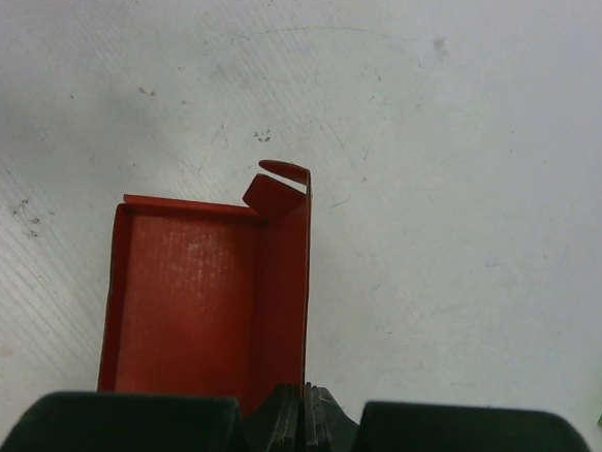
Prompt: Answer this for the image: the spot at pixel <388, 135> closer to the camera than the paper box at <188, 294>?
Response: no

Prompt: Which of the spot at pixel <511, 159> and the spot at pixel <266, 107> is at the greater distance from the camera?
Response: spot at pixel <511, 159>

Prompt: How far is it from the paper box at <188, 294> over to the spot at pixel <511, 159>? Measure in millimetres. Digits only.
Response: 288

